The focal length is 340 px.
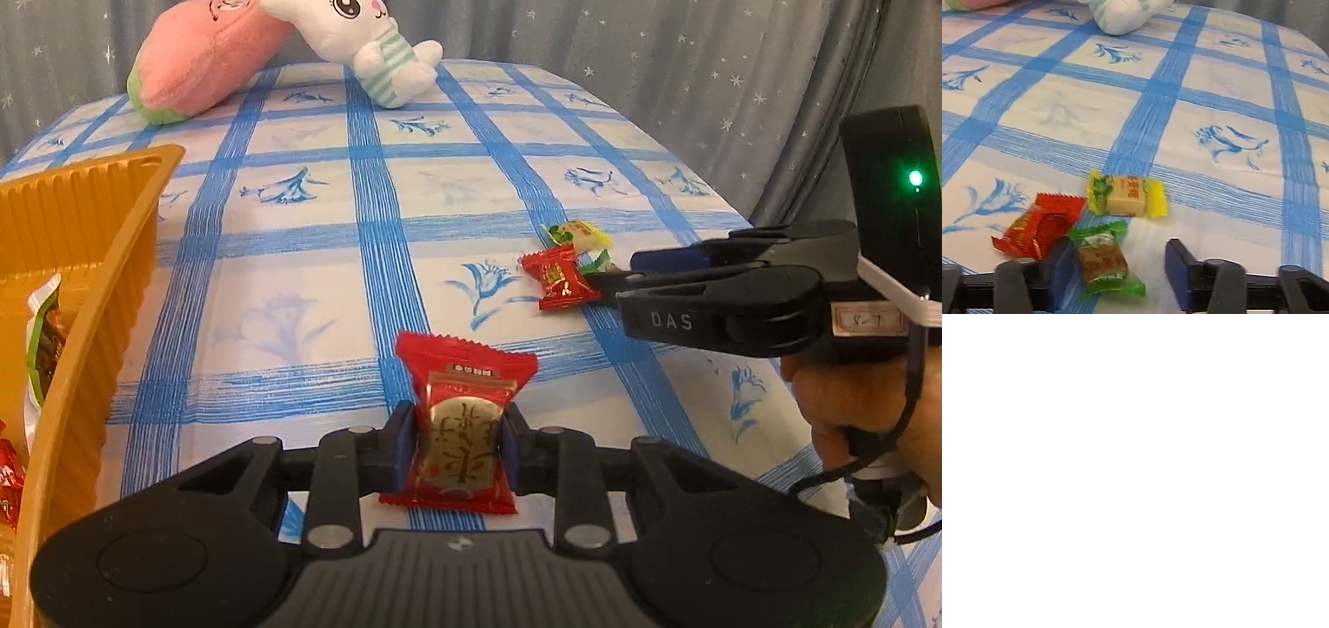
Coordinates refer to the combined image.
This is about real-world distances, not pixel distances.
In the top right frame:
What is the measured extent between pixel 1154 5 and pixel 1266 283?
358mm

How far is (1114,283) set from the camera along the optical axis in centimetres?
14.7

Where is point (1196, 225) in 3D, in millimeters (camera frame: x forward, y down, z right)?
(191, 39, 35)

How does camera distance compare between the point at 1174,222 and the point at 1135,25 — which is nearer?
the point at 1174,222

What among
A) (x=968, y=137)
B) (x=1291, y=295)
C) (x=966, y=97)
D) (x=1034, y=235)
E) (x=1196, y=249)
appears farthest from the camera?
(x=966, y=97)

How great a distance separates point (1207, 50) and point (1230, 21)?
15.7 cm

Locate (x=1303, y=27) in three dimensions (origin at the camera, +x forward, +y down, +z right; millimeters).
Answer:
(575, -248, 323)

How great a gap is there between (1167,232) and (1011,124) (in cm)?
13.8

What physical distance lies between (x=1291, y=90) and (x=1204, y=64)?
0.097 meters

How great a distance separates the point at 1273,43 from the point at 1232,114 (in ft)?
0.784

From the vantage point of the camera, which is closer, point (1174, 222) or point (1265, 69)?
point (1174, 222)

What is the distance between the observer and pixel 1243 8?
55.5cm

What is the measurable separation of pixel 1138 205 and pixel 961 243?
0.325ft

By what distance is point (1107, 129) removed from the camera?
0.249 m

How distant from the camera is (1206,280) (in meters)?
0.094

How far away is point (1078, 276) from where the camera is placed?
0.159m

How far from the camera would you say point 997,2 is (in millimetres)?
440

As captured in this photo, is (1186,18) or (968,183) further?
(1186,18)

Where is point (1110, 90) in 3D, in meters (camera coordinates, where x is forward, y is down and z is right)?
(0.291, -0.057, -0.021)

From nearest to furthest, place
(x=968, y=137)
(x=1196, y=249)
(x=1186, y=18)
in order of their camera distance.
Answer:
(x=1196, y=249) < (x=968, y=137) < (x=1186, y=18)

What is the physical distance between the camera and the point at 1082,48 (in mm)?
355

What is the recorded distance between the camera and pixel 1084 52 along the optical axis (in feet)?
1.140

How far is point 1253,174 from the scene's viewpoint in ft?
0.746
